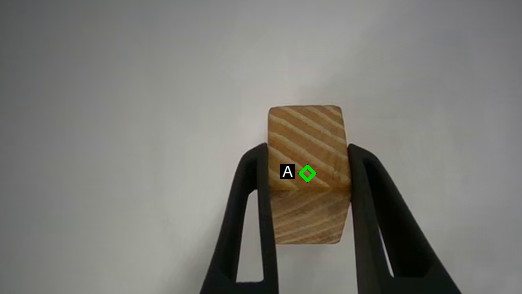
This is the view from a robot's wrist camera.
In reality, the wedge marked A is 2.4 centimeters wide.
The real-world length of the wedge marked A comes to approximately 4.8 centimeters.
